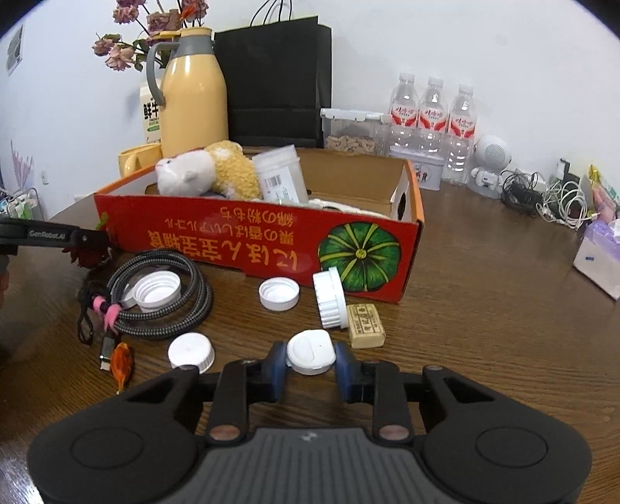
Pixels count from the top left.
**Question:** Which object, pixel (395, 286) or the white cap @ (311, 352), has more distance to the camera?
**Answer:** Pixel (395, 286).

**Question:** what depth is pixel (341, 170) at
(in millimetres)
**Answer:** 382 mm.

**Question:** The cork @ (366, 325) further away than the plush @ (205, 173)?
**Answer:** No.

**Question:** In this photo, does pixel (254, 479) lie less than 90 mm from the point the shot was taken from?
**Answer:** Yes.

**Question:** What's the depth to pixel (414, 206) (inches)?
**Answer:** 8.4 in.

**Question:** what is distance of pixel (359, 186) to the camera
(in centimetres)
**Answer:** 39.0 cm.

